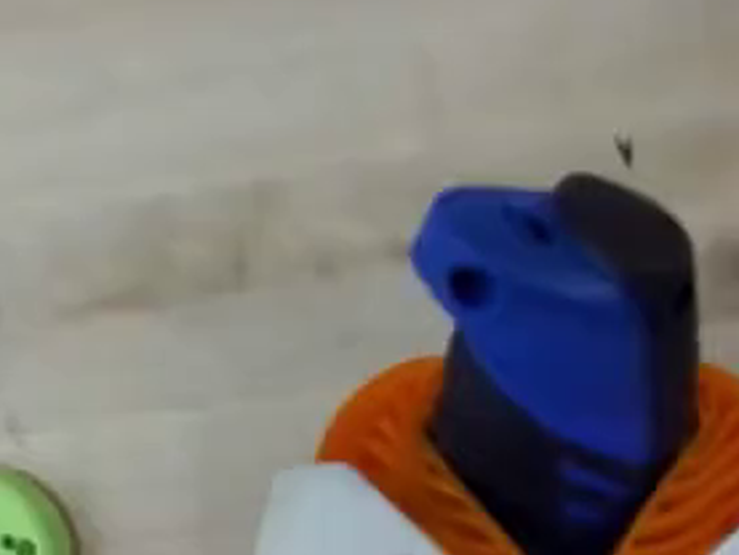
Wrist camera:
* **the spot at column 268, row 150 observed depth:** 46.8 cm
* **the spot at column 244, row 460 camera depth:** 45.0 cm
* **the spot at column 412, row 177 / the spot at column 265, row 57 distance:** 9.1 cm
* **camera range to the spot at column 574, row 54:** 43.3 cm
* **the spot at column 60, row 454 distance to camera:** 47.4 cm
